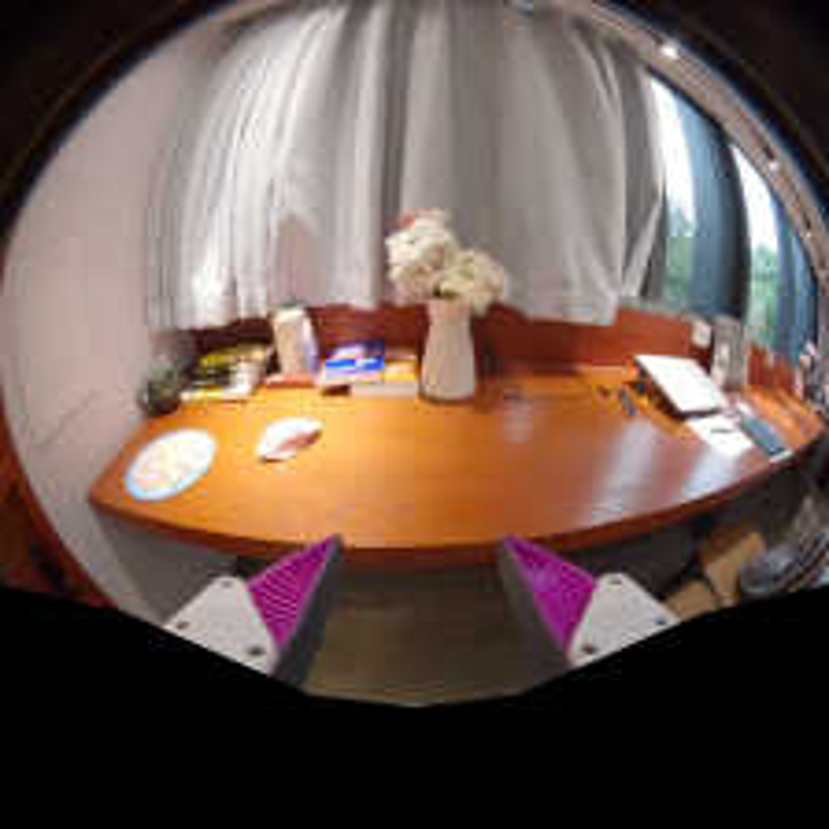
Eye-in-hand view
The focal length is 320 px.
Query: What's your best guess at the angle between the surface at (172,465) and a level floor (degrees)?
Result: 0
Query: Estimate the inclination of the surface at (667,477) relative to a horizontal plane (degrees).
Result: 0
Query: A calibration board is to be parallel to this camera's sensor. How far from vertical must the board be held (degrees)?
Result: 31
